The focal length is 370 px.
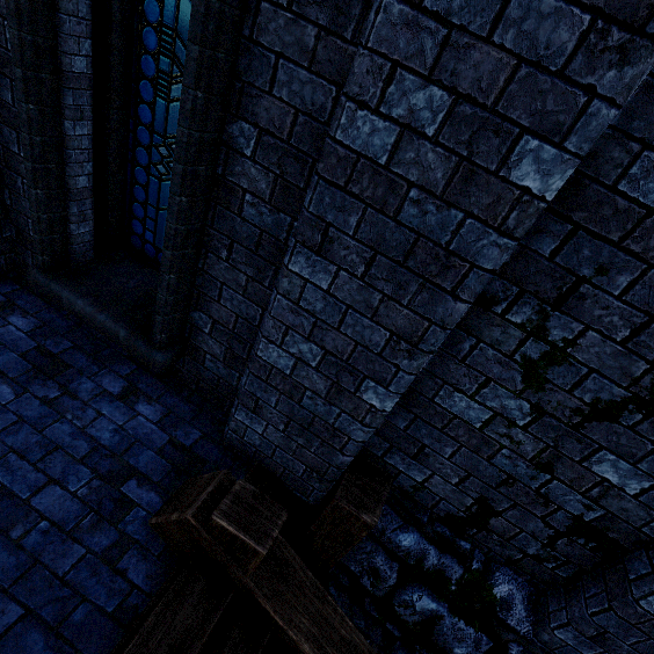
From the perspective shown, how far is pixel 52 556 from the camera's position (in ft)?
7.67

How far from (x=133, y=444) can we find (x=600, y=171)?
3528mm

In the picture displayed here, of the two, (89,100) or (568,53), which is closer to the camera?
(568,53)

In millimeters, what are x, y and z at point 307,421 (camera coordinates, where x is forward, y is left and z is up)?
(2732, 138, -701)

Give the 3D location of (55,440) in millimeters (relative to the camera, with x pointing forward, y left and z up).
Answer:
(2848, 2063, -863)

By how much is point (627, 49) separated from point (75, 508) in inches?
148

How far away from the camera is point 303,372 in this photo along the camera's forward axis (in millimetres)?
2532

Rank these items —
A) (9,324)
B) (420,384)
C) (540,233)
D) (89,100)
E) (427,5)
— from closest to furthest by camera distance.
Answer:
(427,5), (540,233), (420,384), (89,100), (9,324)

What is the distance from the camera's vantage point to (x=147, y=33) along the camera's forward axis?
8.84 feet

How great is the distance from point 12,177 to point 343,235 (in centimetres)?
323

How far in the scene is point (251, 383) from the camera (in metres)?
2.80

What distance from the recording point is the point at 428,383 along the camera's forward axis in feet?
8.21

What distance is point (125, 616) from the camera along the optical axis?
225cm

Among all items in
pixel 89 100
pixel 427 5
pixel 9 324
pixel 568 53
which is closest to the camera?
pixel 568 53

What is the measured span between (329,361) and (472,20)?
1770 millimetres

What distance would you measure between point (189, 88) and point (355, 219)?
1.11m

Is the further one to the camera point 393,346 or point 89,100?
point 89,100

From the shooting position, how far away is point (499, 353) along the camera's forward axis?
221cm

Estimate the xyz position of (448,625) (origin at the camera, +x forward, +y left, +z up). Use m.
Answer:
(2.85, -0.95, -2.35)

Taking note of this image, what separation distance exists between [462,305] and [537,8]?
1164 millimetres

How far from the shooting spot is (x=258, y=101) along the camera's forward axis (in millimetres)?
2135

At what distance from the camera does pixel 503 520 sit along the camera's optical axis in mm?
2764

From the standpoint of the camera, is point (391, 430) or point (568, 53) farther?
point (391, 430)
